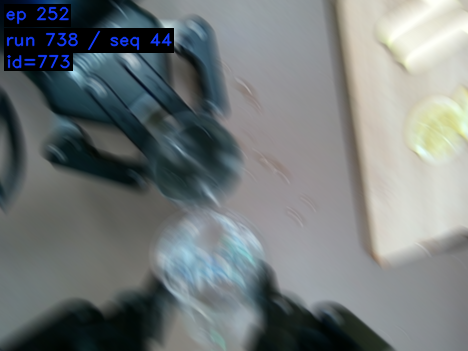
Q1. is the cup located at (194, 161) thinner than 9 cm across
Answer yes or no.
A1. yes

